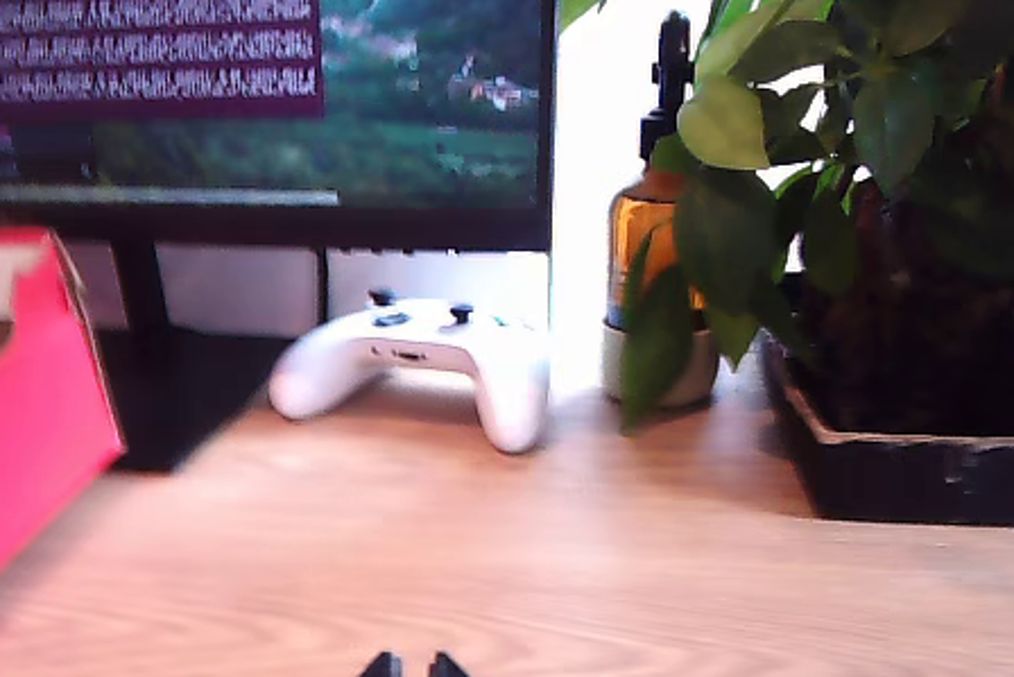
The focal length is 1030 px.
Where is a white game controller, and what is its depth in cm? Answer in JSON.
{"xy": [349, 349], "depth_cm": 55.1}
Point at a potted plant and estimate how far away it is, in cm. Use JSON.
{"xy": [908, 71], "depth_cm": 35.8}
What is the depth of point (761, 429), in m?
0.517
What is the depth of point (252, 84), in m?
0.452
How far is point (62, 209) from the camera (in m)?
0.505
